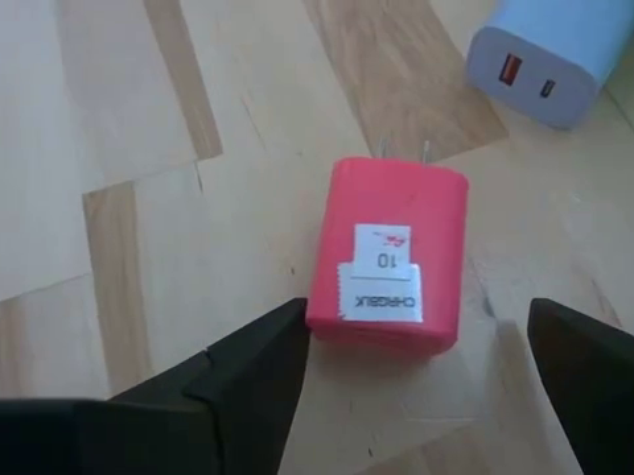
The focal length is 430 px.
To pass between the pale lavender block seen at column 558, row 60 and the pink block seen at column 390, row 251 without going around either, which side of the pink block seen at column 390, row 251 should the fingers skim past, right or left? Right.
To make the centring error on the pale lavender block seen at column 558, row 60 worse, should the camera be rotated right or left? Left.
